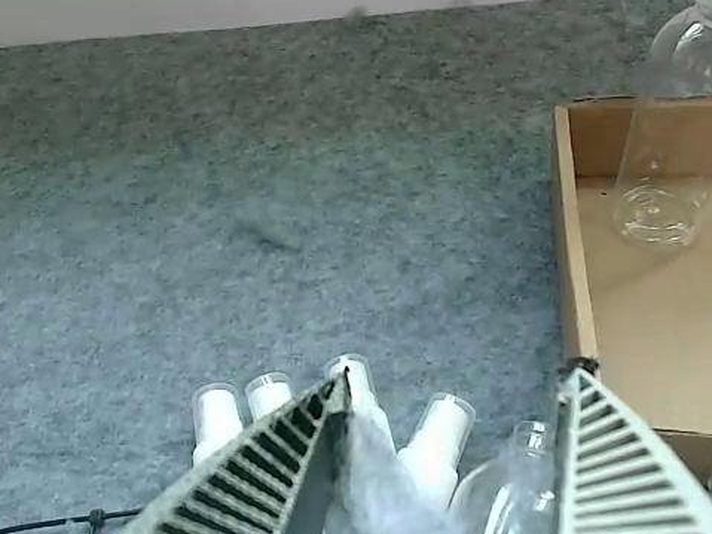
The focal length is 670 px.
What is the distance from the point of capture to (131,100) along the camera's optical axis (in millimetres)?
396

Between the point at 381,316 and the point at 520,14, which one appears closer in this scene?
the point at 381,316

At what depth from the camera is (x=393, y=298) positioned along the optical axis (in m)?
0.28

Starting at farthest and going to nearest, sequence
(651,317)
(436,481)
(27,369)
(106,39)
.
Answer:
(106,39) > (27,369) > (651,317) > (436,481)

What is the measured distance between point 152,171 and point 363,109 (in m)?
0.12

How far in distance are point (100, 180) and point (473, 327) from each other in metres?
0.21

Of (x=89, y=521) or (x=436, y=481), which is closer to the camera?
(x=436, y=481)

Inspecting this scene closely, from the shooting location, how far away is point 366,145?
348 mm

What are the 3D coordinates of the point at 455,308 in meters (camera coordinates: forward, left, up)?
(0.277, -0.041, -0.017)

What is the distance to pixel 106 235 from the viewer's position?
1.078 feet

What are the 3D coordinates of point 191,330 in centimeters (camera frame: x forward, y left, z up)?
(28.6, 7.0, -2.7)

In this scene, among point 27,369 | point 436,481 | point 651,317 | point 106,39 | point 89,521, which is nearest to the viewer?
point 436,481

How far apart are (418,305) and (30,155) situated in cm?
23.9

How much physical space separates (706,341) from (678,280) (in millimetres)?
30

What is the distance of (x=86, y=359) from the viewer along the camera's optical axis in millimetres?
284

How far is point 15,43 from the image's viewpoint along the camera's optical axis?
1.487 ft

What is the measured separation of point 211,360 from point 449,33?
9.67 inches

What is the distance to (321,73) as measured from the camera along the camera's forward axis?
39.2 centimetres

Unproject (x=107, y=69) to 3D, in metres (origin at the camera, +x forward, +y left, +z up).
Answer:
(0.419, 0.151, 0.120)

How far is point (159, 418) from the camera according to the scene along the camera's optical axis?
0.26 metres

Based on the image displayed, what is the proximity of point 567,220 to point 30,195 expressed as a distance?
0.27 metres

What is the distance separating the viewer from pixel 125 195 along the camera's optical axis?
0.35 m

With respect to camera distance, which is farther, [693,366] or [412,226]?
[412,226]
